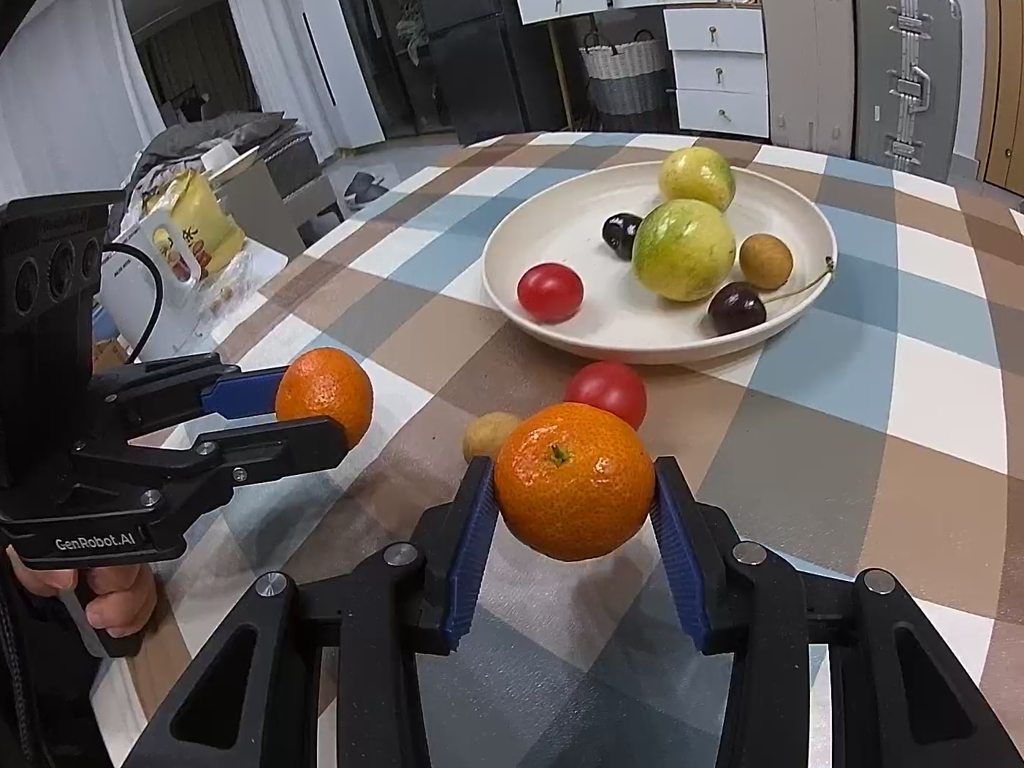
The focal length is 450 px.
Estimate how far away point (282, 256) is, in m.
0.637
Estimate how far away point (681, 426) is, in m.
0.174
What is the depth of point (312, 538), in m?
0.162
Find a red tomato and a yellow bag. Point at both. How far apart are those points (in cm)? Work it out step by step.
Red tomato: pixel (610, 386), depth ≈ 15.9 cm
Yellow bag: pixel (212, 235), depth ≈ 68.0 cm
Difference across the image ≈ 80.8 cm
Depth difference = 68.0 - 15.9 = 52.1 cm
Distance = √(difference across the image² + depth difference²) = √(80.8² + 52.1²) = 96.1 cm
